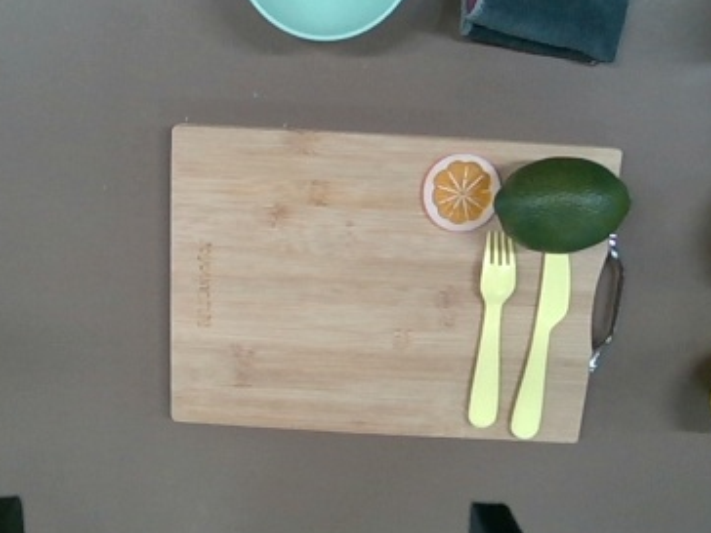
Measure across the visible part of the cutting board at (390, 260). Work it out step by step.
Real size ≈ 23.7 cm
Opposite edges: (381, 434), (397, 138)
Size in the image = √((397 - 381)² + (434 - 138)²) = 296 px
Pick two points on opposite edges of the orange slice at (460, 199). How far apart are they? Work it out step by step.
Real size ≈ 5.6 cm
Opposite edges: (460, 155), (460, 231)
Size in the image = 231 - 155 = 76 px
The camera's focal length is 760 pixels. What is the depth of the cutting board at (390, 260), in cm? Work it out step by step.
Distance from the camera = focal length · real size / size in the image = 760 · 23.7 / 296 = 60.9 cm
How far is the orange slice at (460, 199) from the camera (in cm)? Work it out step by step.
Distance from the camera = focal length · real size / size in the image = 760 · 5.6 / 76 = 56.0 cm
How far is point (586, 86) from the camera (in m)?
0.548
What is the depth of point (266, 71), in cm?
55.3
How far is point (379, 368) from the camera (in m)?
0.592
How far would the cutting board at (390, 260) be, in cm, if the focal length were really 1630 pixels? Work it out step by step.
Distance from the camera = focal length · real size / size in the image = 1630 · 23.7 / 296 = 130.5 cm
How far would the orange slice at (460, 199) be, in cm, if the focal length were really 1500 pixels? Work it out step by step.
Distance from the camera = focal length · real size / size in the image = 1500 · 5.6 / 76 = 110.5 cm
